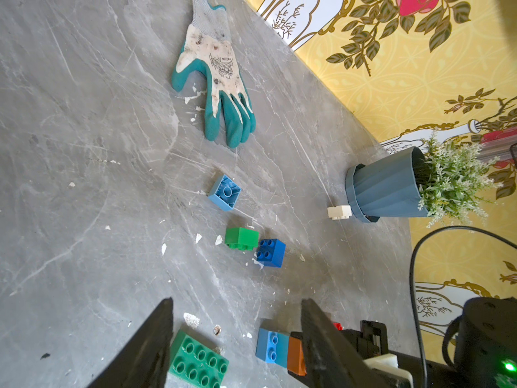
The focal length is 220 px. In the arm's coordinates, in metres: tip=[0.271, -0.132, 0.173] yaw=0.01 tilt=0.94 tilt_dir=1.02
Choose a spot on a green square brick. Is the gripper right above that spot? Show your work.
Green square brick: pixel (242, 239)
Going straight down, the gripper lands at: (140, 279)
Gap right in the image: about 0.106 m
Gap up in the image: about 0.040 m
Image right, in the arm's axes = (cos(yaw), sin(yaw)) = (cos(0.01), sin(0.01)) = (1.000, 0.010)
Image up, in the arm's axes = (-sin(yaw), cos(yaw)) = (-0.010, 1.000)
Move = gap right * image right + gap up * image up = 0.106 * (1.000, 0.010) + 0.040 * (-0.010, 1.000) = (0.106, 0.041) m
Goal = tip + move = (0.271, -0.132) + (0.106, 0.041) = (0.377, -0.091) m
Distance to move = sqrt(0.106^2 + 0.041^2) = 0.114 m
Lined up (within 0.02 m)? 0.114 >= 0.02, so no
